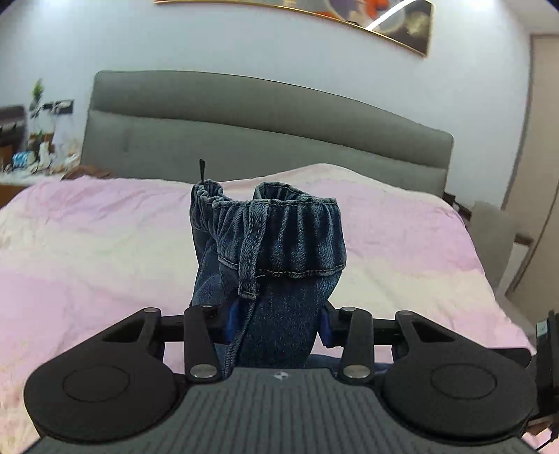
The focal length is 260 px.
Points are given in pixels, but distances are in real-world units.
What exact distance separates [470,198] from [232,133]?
58.80 inches

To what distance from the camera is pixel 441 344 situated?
0.062m

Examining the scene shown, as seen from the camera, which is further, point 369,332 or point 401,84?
point 401,84

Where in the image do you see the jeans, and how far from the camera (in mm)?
(279,265), 111 mm

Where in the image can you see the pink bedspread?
[87,244]

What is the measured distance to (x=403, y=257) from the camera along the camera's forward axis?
2.272 ft

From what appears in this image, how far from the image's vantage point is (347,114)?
1.106 meters

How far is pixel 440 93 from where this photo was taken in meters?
1.133

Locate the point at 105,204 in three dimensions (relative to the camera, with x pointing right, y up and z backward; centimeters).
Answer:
(-49.9, 7.2, -59.0)

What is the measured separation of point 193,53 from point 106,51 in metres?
0.619

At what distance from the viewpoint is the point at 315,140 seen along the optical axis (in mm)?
1105

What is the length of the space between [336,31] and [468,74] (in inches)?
34.60

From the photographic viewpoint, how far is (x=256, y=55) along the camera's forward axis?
1080 mm

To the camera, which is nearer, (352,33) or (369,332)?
(369,332)

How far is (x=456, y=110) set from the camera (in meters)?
1.163

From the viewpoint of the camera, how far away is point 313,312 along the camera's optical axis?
114 mm

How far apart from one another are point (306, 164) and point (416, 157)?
604 mm

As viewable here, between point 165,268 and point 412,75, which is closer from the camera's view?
point 165,268

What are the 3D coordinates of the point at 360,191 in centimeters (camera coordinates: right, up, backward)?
(27.7, 14.3, -90.9)

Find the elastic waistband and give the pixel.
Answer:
(297, 209)
